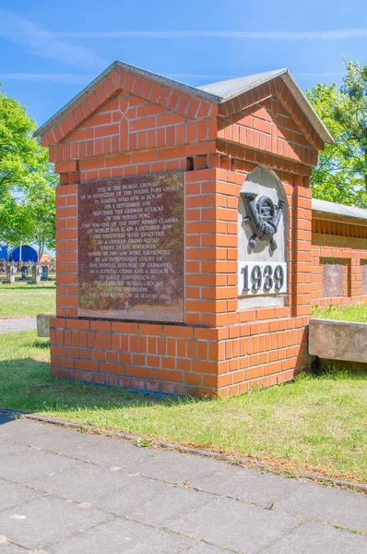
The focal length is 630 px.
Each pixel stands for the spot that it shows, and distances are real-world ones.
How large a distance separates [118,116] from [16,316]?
39.1 feet

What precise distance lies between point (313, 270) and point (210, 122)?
3.80 meters

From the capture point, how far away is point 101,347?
716 centimetres

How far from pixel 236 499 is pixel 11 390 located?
3974 mm

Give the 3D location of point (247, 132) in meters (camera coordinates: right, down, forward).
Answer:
(0.68, -1.53, 6.66)

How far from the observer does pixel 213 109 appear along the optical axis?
6160mm

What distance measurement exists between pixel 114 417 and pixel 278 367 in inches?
94.9

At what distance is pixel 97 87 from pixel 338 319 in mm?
4067

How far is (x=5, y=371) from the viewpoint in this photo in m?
8.17

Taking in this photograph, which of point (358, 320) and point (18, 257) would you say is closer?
point (358, 320)

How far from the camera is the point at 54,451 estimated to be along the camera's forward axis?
185 inches

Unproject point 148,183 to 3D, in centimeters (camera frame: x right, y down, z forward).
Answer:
(-37, -101, 674)

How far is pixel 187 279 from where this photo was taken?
646 centimetres

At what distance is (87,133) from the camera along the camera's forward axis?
730cm

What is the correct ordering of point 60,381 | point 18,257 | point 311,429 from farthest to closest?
point 18,257
point 60,381
point 311,429

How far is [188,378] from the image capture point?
21.1ft

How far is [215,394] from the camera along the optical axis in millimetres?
6277

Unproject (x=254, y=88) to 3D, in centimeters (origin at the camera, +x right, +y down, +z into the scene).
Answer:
(76, -202, 671)

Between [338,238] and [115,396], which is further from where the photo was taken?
[338,238]

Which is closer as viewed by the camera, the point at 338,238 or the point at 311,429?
the point at 311,429

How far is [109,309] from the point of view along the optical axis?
7.12m

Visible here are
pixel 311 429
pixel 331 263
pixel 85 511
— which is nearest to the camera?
pixel 85 511

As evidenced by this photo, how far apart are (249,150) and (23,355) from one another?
5107 mm
